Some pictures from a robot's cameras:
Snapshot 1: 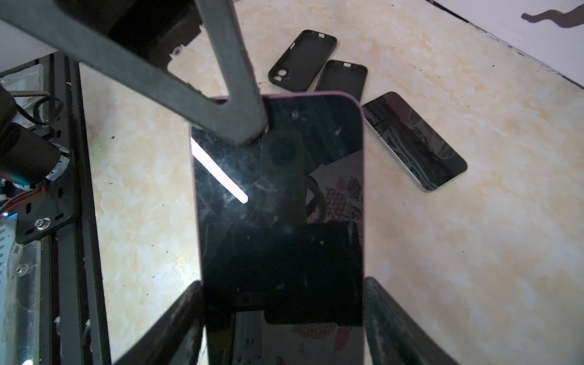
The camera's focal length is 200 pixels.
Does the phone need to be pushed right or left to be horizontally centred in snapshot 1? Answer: left
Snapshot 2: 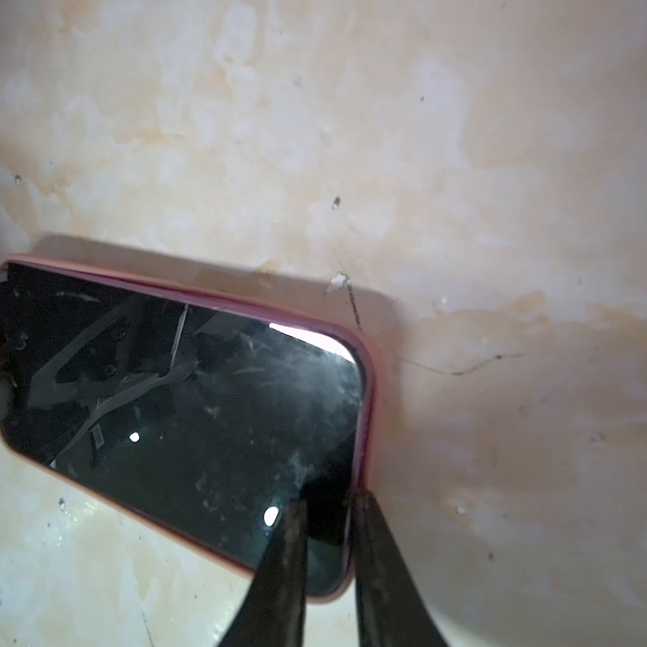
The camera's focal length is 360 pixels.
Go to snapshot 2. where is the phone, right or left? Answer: left
